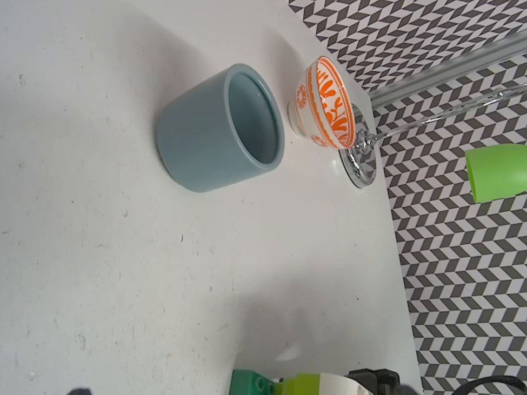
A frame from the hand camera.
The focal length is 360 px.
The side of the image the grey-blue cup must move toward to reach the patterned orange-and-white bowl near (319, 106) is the right.
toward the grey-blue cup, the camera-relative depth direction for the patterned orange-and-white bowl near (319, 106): closer
